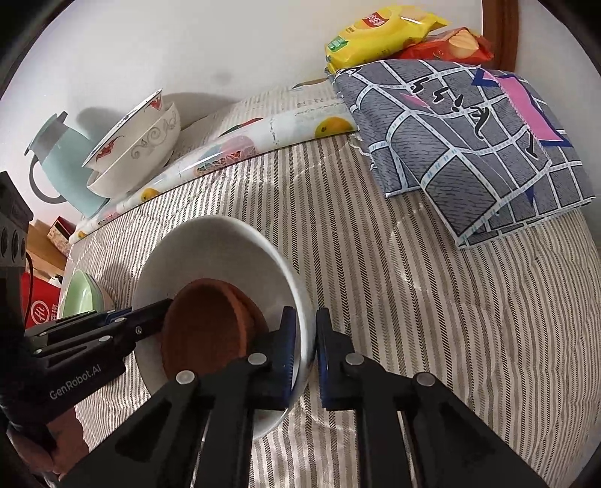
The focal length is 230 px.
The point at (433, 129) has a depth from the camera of 11.6 centimeters.
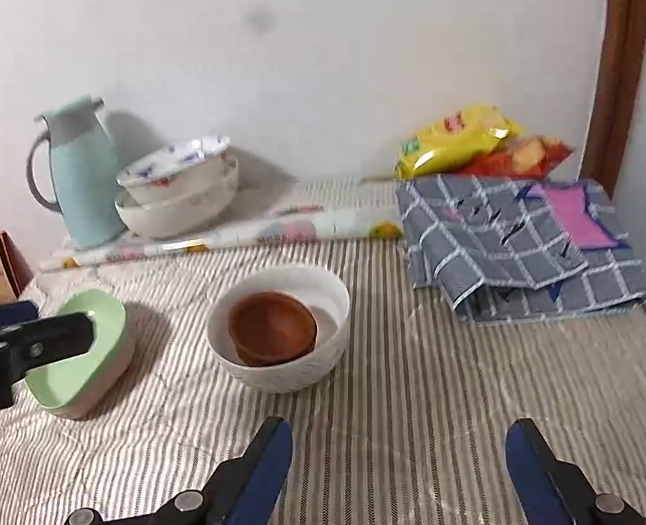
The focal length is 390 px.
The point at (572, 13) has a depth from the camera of 43.1 centimeters.
